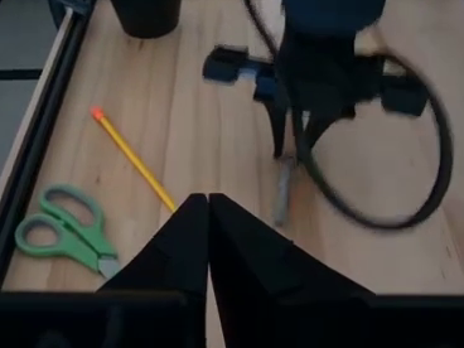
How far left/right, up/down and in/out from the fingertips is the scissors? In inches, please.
Left: 3.7 in, down: 5.9 in and forward: 8.3 in.
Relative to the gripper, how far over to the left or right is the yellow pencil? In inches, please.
Left: 4.0 in.
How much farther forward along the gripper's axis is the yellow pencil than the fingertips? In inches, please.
Roughly 13.8 in.
